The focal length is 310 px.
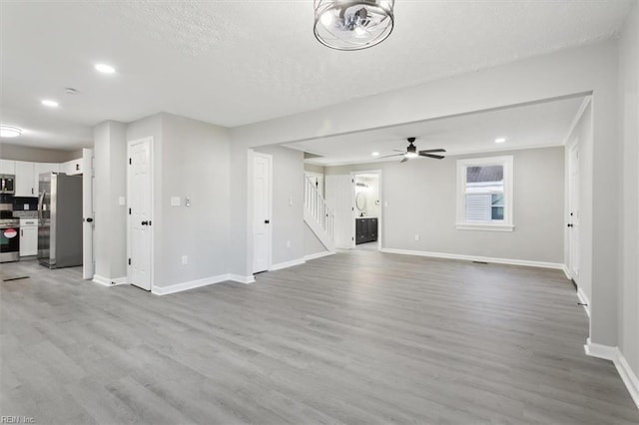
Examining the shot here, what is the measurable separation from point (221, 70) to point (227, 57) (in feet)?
0.96

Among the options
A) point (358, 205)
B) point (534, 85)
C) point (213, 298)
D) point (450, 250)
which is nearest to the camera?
point (534, 85)

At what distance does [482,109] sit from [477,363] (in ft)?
7.39

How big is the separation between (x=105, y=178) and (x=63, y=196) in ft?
6.33

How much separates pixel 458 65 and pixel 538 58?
0.64 meters

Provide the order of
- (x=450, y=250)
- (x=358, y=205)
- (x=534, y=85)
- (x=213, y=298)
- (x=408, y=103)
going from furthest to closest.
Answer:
1. (x=358, y=205)
2. (x=450, y=250)
3. (x=213, y=298)
4. (x=408, y=103)
5. (x=534, y=85)

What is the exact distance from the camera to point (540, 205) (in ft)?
21.2

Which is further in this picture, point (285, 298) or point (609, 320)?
point (285, 298)

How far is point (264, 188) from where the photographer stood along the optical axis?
5809 mm

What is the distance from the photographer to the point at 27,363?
243cm

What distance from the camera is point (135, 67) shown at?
2957 millimetres

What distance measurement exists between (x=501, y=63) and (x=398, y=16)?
1.30 meters

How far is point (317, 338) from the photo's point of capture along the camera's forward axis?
293 cm

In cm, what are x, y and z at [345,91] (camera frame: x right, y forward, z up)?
(30, 353, 137)

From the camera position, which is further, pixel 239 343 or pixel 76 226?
pixel 76 226

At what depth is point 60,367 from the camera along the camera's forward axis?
2.38m

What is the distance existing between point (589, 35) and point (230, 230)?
4850mm

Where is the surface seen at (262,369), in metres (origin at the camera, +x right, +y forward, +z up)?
(-0.43, 2.37, -1.19)

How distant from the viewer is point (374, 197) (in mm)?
12141

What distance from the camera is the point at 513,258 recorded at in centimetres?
673

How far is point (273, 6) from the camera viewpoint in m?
2.06

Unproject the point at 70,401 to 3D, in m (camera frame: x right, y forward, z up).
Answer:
(-1.57, 1.97, -1.19)

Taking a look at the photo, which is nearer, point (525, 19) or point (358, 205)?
point (525, 19)
